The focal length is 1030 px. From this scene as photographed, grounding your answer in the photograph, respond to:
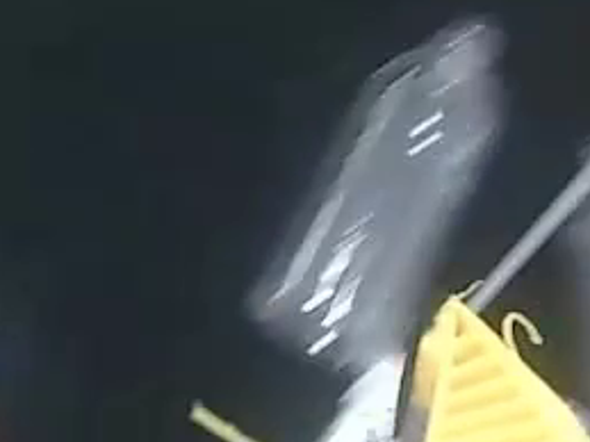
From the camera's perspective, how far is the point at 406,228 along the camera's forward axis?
0.338m

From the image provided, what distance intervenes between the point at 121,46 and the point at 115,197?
0.171ft

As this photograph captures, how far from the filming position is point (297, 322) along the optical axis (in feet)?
1.042

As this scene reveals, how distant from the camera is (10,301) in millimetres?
295

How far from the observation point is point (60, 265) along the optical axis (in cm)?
30.2

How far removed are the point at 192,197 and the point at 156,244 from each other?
0.065 ft

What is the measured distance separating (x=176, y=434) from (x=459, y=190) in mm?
122

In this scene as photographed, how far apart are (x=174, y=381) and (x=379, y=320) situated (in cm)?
6.7

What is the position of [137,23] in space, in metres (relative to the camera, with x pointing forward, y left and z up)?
(0.335, 0.051, 0.065)

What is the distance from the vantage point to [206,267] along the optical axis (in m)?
0.315

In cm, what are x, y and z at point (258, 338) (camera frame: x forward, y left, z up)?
(31.3, 1.1, -3.5)

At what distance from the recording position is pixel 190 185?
0.322m

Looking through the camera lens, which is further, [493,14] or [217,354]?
[493,14]

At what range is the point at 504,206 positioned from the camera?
1.156 ft

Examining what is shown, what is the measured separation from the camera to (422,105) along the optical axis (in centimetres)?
35.4

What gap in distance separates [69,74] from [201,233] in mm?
66

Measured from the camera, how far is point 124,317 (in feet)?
0.996

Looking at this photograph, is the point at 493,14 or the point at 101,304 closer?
the point at 101,304

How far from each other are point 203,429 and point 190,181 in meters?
0.076

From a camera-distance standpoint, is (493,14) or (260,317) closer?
(260,317)

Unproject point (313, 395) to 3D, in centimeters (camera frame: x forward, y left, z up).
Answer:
(31.3, -0.5, -5.1)
